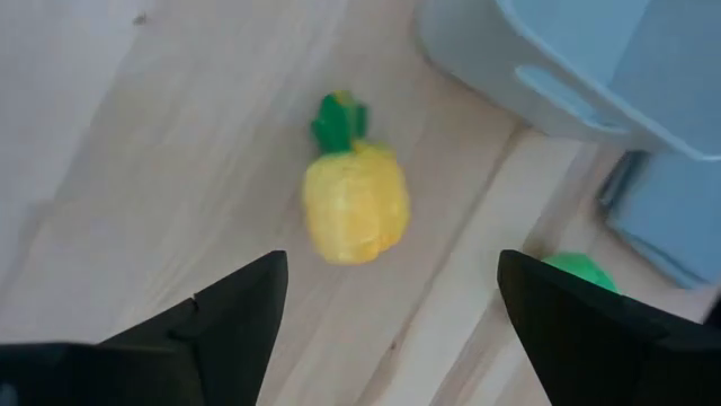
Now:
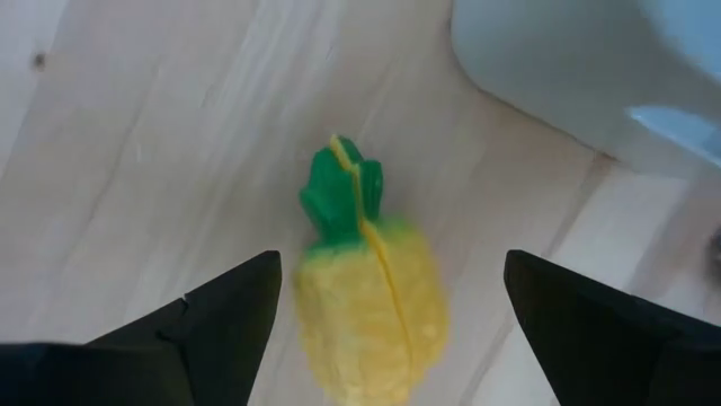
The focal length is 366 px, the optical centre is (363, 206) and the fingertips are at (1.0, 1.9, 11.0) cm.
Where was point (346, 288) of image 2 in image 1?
[342, 179]
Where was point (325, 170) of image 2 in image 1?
[328, 105]
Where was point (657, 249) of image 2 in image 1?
[560, 196]
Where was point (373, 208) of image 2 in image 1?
[362, 130]
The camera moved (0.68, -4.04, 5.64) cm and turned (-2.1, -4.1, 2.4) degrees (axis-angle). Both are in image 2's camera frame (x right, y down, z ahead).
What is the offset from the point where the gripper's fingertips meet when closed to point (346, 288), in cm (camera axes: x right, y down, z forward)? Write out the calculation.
Same point in image 1: (342, 179)
Lens distortion: small
Corrected for the turn = (342, 179) rotated by (2.1, 4.1, -2.4) degrees = (367, 166)
Disparity in y = 166 - 288 = -122 px
Pixels from centre = 166 - 206 = -40 px
Depth = (focal length · move down - pixels from centre · move ahead) / disparity = (366 · (-4.04) - (-40) · 5.64) / (-122) = (-1478.64 - (-225.6)) / (-122) = -1253.04 / (-122) = 10.3 cm
Right of the camera = (x - centre x) · depth / focal length = (346 - 363) · 10.3 / 366 = -0.5 cm
Down from the camera = (y - centre y) · depth / focal length = (288 - 206) · 10.3 / 366 = 2.3 cm
From the fingertips = (right, down, depth) - fingertips = (-0.5, 2.3, 10.3) - (1.0, 1.9, 11.0) = (-1.5, 0.4, -0.7) cm
If I closed now, would that point be between the fingertips? yes
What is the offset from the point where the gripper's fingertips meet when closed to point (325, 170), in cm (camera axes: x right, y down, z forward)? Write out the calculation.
Same point in image 1: (328, 105)
Lens distortion: small
Corrected for the turn = (328, 105) rotated by (2.1, 4.1, -2.4) degrees = (350, 92)
Disparity in y = 92 - 170 = -78 px
Pixels from centre = 92 - 206 = -114 px
Depth = (focal length · move down - pixels from centre · move ahead) / disparity = (366 · (-4.04) - (-114) · 5.64) / (-78) = (-1478.64 - (-642.96)) / (-78) = -835.68 / (-78) = 10.7 cm
Right of the camera = (x - centre x) · depth / focal length = (325 - 363) · 10.7 / 366 = -1.1 cm
Down from the camera = (y - centre y) · depth / focal length = (170 - 206) · 10.7 / 366 = -1.1 cm
From the fingertips = (right, down, depth) - fingertips = (-1.1, -1.1, 10.7) - (1.0, 1.9, 11.0) = (-2.1, -3.0, -0.3) cm
If I closed now, would that point be between the fingertips? no
